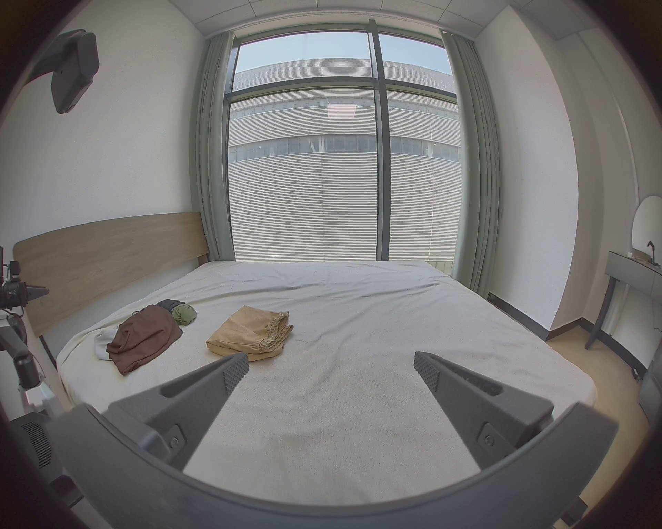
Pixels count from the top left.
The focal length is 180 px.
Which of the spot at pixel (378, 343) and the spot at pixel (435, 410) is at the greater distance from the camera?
spot at pixel (378, 343)
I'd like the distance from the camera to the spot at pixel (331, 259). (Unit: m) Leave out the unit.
1.62
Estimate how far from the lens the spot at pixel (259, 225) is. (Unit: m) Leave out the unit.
1.54
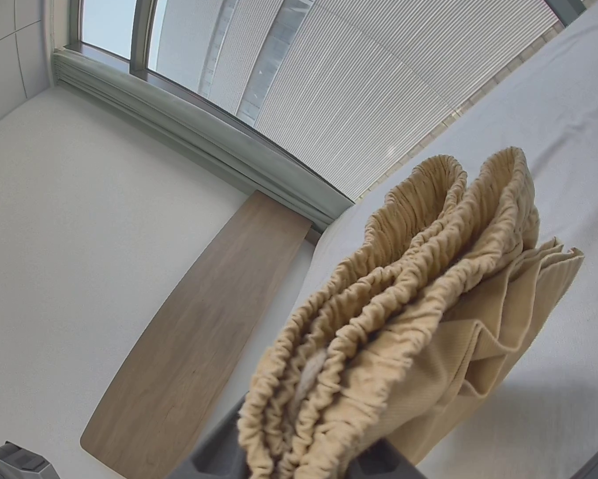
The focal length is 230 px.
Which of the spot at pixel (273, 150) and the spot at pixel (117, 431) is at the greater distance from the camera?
spot at pixel (273, 150)
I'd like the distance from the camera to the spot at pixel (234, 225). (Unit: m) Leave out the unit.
1.17
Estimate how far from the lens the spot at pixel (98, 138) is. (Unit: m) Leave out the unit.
1.10
